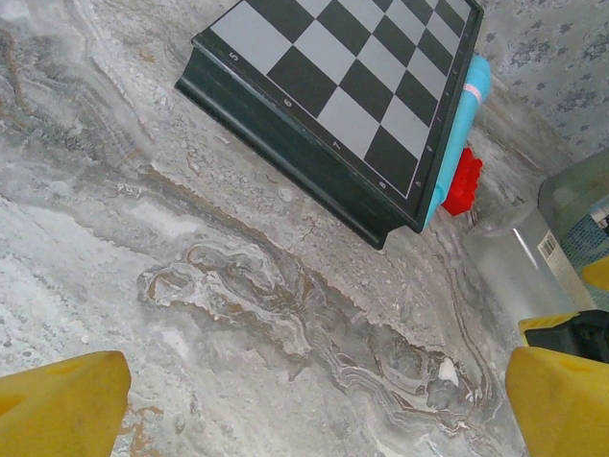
Prompt: Estimate the camera's range to the bin at [574, 185].
Response: ~41.1 cm.

Prompt: For this image, determine the depth of the spot at [464, 436].
Response: ~26.6 cm.

Prompt: From this vantage point, how far off is the spot at [530, 113]?
Response: ~52.5 cm.

Prompt: The bin at [574, 185] and the spot at [573, 318]: distance?
Response: ~23.4 cm.

Prompt: How far from the camera would you say the spot at [306, 353] is?
Response: ~22.3 cm.

Prompt: Range to the spot at [19, 443]?
Response: ~6.3 cm.

Prompt: which one is more distant the spot at [566, 440] or the spot at [573, 318]
Response: The spot at [573, 318].

Prompt: How far back from the lens is the spot at [555, 346]?
Response: ~24.5 cm.

